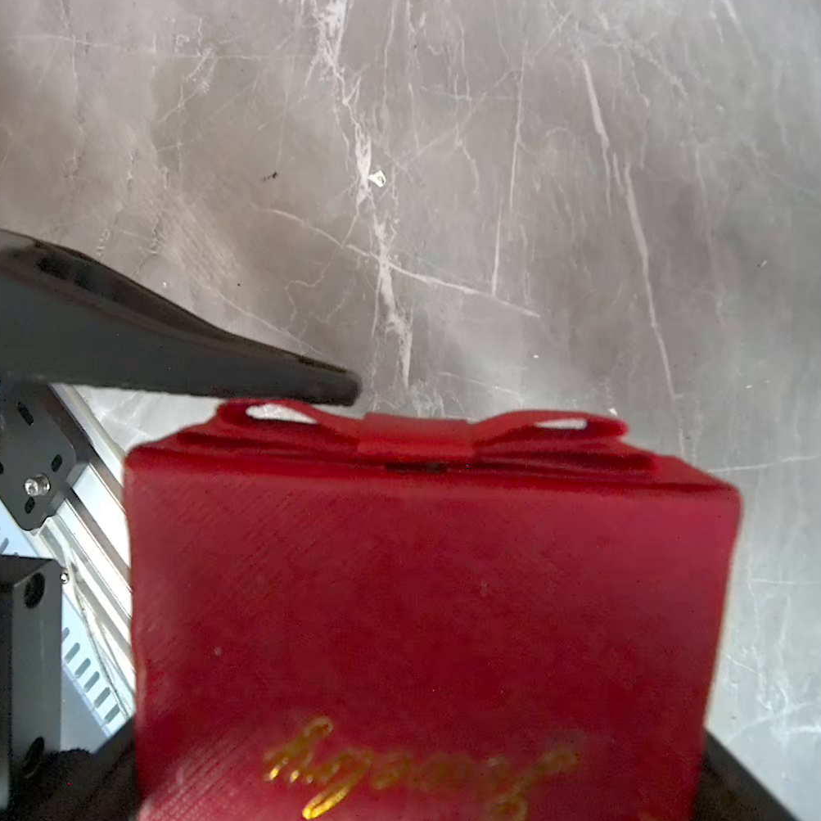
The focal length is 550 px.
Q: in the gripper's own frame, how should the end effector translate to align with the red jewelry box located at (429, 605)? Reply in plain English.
Before approaching the red jewelry box, the arm must first move 0.1 inches to the right and 1.5 inches up.
